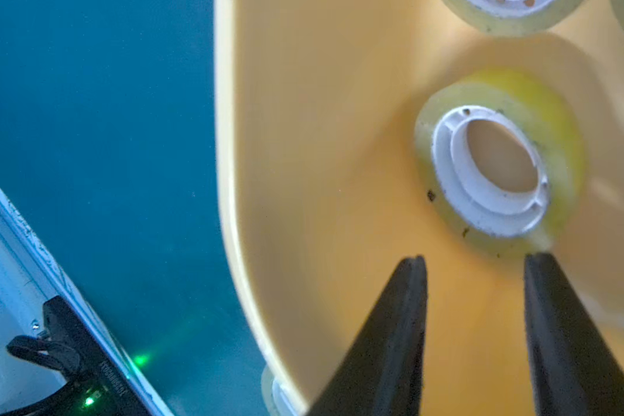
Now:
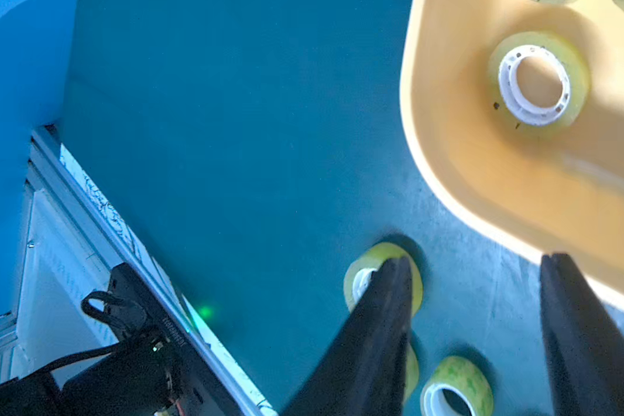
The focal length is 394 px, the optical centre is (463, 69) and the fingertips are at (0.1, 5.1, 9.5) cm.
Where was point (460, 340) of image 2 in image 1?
out of view
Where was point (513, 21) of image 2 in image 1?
[459, 55]
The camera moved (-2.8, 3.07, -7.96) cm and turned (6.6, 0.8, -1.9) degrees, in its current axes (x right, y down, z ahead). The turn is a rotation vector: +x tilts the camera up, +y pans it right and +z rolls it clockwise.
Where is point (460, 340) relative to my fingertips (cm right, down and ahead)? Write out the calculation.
Same point in image 1: out of view, so can't triangulate
Depth ≈ 23.7 cm
Right of the camera ≈ -0.2 cm
Down from the camera ≈ 15.2 cm
Offset = (right, down, depth) − fingertips = (-0.2, 15.2, 23.7) − (0.1, 5.1, 9.5) = (-0.3, 10.1, 14.2) cm
Would the fingertips close on that exact spot? no
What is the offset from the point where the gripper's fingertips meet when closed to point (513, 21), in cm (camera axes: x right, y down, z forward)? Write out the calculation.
Same point in image 1: (459, 55)
Lens distortion: small
Corrected for the turn = (459, 55) rotated by (-6.6, -0.8, 1.9) degrees = (453, 100)
Shift in y = 100 − 21 = 79 px
Pixels from centre = 100 − 69 = 31 px
Depth = (focal length × move down − pixels from centre × move ahead) ÷ shift = (394 × 3.07 − 31 × (-7.96)) ÷ 79 = (1209.58 − (-246.76)) ÷ 79 = 1456.34 ÷ 79 = 18.4 cm
Right of the camera ≈ 2.3 cm
Down from the camera ≈ -2.1 cm
Offset = (right, down, depth) − fingertips = (2.3, -2.1, 18.4) − (0.1, 5.1, 9.5) = (2.2, -7.2, 8.9) cm
Would the fingertips close on that exact spot? no
